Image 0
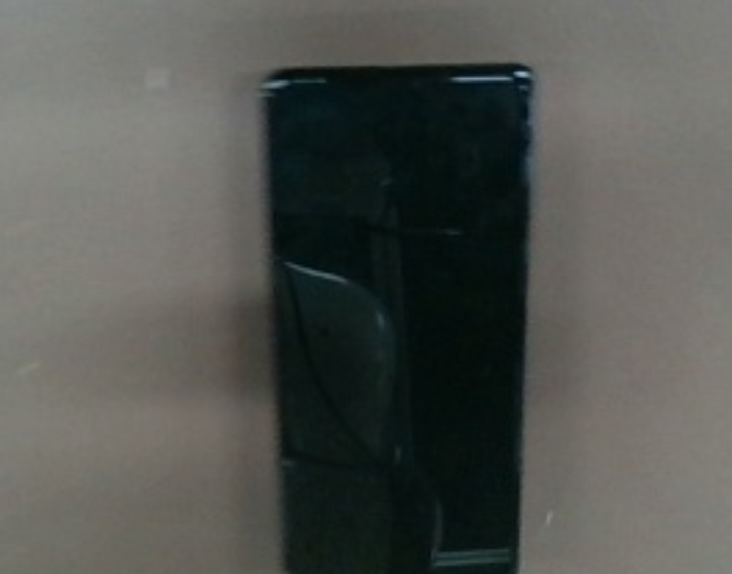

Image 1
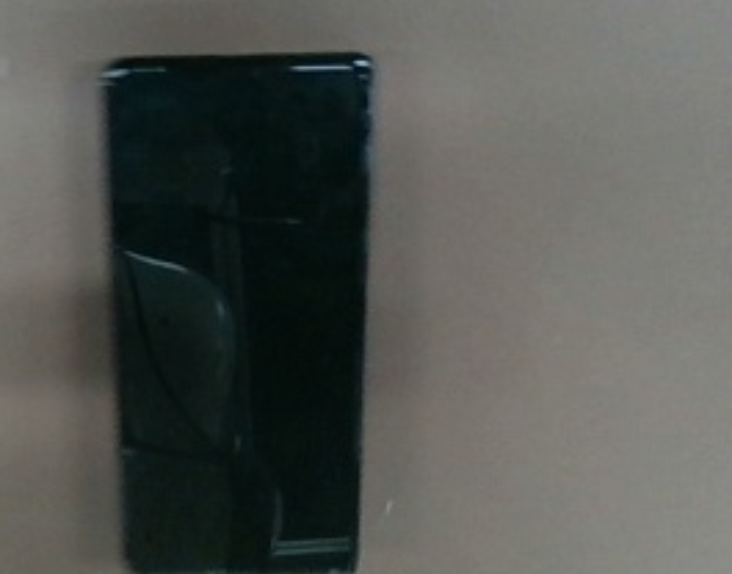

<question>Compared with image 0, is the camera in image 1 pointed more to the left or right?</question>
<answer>right</answer>
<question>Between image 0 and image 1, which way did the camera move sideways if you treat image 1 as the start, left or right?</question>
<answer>left</answer>
